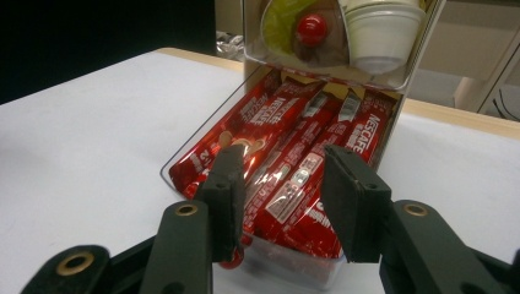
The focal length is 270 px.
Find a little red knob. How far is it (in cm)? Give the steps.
Position in the image: (310, 28)
Edge pixels: (297, 30), (326, 30)
Span in the image = 326 − 297 = 29 px
True span ≈ 1.7 cm
Distance from the camera = focal length × true span ÷ span in the image = 270 × 1.7 ÷ 29 = 15.8 cm
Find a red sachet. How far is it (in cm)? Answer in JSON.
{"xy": [195, 162], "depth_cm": 18.3}
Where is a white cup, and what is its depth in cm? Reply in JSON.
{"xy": [383, 25], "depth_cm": 16.1}
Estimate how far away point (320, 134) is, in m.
0.206
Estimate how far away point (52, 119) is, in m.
0.330
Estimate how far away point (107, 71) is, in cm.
44.7
